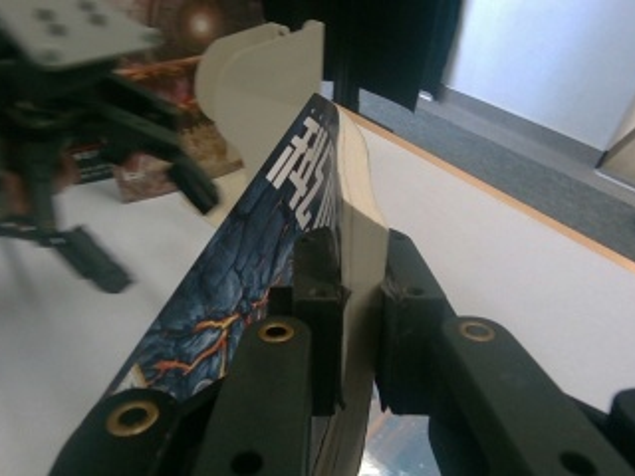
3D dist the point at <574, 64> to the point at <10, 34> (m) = 1.86
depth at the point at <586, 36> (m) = 1.52
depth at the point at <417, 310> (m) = 0.07
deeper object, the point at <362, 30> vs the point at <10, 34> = point at <362, 30>
